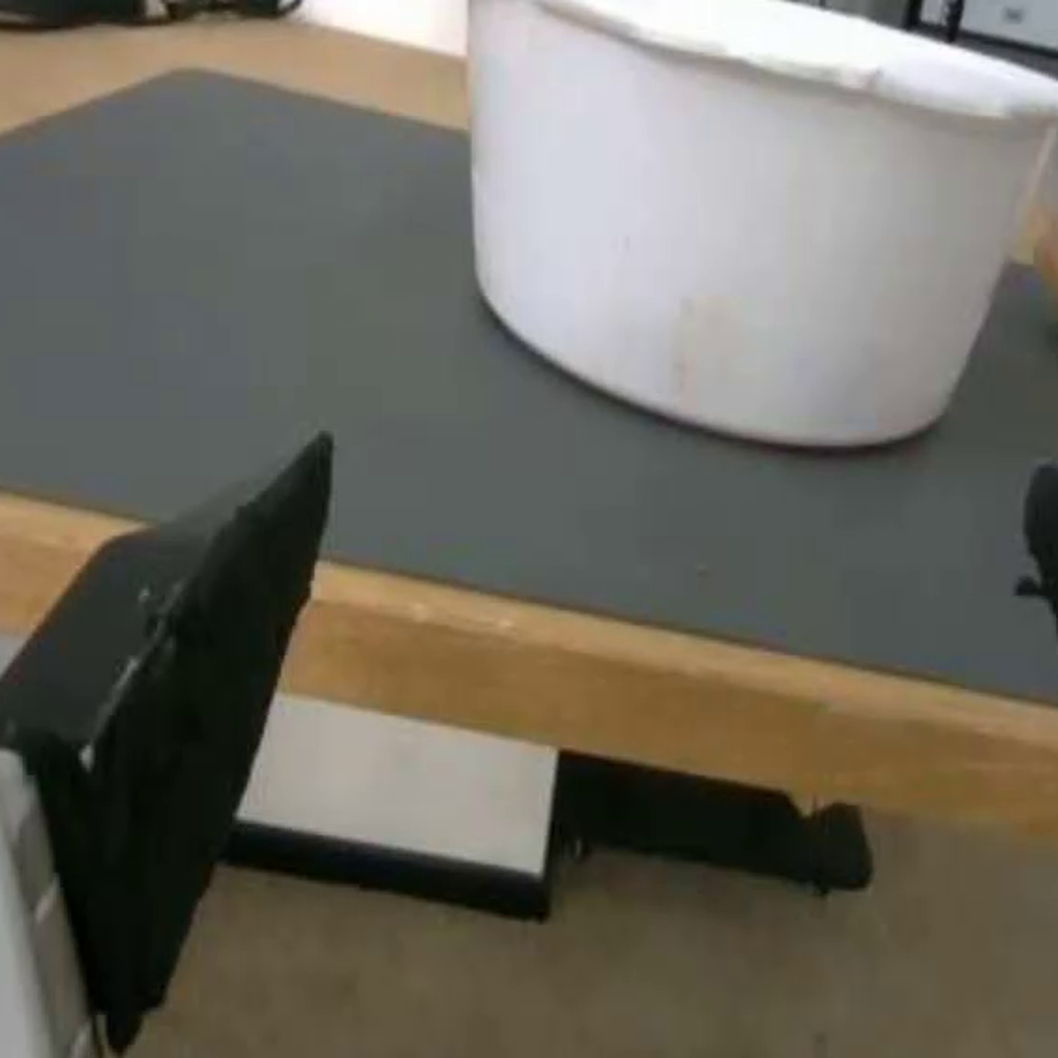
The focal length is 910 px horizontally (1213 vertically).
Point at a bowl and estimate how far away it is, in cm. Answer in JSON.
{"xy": [746, 218], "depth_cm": 26.8}
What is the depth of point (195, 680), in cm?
9.2
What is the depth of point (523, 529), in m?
0.23
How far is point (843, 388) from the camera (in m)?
0.29
